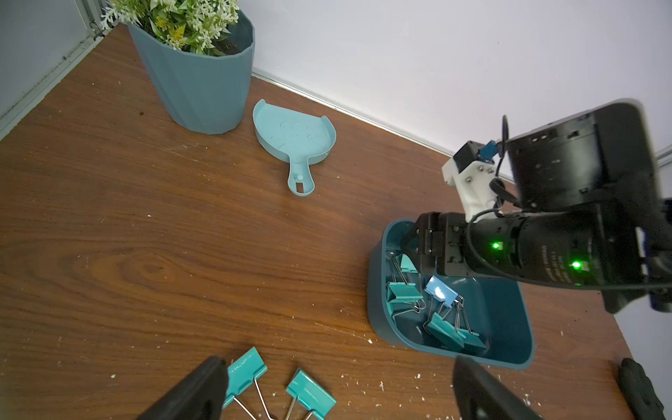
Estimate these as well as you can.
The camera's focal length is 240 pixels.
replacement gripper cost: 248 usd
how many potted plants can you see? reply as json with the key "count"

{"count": 1}

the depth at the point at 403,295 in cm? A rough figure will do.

34

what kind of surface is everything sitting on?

a brown wood-look surface

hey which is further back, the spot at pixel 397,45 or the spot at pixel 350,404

spot at pixel 397,45

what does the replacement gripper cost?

the replacement gripper costs 248 usd.

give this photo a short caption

robot arm reaching into a bin of clips

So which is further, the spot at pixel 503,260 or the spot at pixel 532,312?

spot at pixel 532,312

